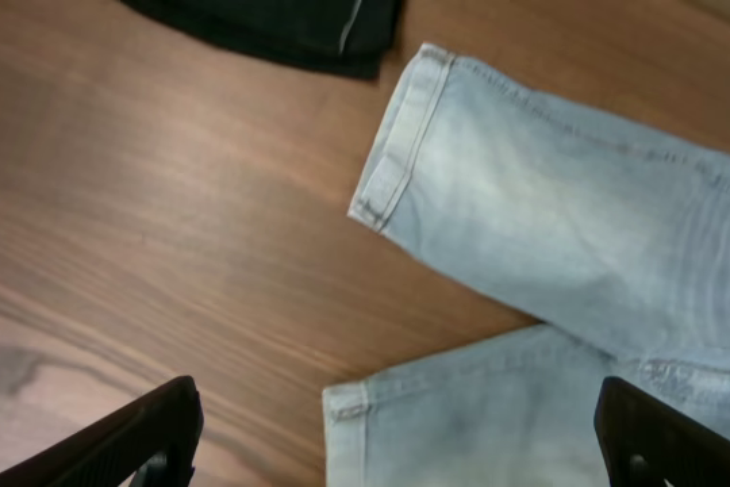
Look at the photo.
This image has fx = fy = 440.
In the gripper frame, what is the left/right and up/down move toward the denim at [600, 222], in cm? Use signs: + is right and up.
[21, -11]
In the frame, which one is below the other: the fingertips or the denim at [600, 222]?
the fingertips
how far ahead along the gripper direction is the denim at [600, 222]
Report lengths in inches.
14
